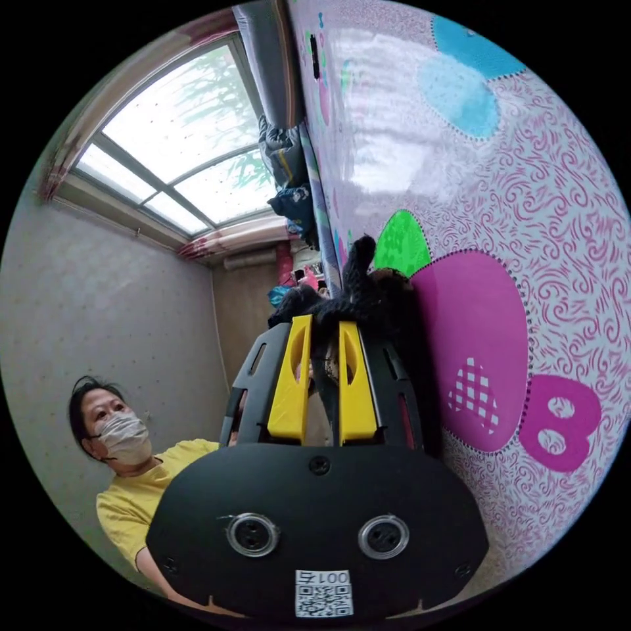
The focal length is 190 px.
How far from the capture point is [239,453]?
0.046 metres

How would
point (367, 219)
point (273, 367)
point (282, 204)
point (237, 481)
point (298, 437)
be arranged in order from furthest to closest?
point (282, 204)
point (367, 219)
point (273, 367)
point (298, 437)
point (237, 481)

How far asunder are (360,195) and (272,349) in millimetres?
241

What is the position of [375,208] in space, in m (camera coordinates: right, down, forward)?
(0.065, -0.126, 0.178)

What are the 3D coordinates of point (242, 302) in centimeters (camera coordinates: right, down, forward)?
(-127.9, -34.0, 302.3)

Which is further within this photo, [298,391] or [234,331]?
[234,331]

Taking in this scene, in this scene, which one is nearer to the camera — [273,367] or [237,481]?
[237,481]

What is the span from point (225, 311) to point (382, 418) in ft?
11.281

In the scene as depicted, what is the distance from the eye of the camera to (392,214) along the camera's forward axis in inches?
5.61

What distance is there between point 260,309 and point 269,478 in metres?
3.108

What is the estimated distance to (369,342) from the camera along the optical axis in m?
0.094

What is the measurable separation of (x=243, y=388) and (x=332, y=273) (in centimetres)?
73.4

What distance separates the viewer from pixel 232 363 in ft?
10.246

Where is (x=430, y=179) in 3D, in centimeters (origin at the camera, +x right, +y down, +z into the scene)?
(6.7, -8.4, 7.7)

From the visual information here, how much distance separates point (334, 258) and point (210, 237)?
2279 mm

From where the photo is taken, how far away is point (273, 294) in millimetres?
2572

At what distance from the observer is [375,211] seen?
18.0 centimetres

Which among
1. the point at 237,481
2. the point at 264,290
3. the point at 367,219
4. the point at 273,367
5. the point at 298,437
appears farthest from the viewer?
the point at 264,290

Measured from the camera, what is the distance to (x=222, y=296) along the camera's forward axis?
10.020ft

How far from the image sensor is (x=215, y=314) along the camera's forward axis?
121.73 inches

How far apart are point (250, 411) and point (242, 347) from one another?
329.6 centimetres

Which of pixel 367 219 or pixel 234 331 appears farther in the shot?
pixel 234 331

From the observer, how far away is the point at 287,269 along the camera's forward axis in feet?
8.532
